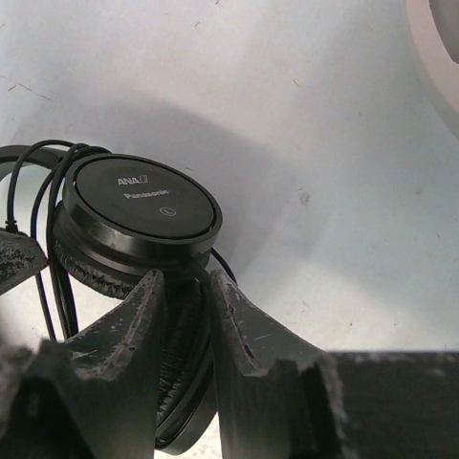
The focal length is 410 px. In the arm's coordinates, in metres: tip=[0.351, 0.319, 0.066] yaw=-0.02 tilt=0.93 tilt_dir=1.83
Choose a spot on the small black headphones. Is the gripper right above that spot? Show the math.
Small black headphones: at (134, 220)
Going straight down, the gripper lands at: (188, 278)
Offset right in the picture: about -0.019 m
Offset up in the picture: about 0.022 m
Picture right, in the arm's axes = (cos(yaw), sin(yaw)) = (cos(-0.02), sin(-0.02)) = (1.000, -0.020)
Picture up, in the arm's axes = (-sin(yaw), cos(yaw)) = (0.020, 1.000)
Move = offset right * picture right + offset up * picture up = -0.019 * (1.000, -0.020) + 0.022 * (0.020, 1.000) = (-0.019, 0.022) m
New position = tip + move = (0.351, 0.319) + (-0.019, 0.022) = (0.332, 0.341) m
Length of the move = sqrt((-0.019)^2 + 0.022^2) = 0.029 m
Lined up (within 0.02 m)? 0.029 >= 0.02, so no
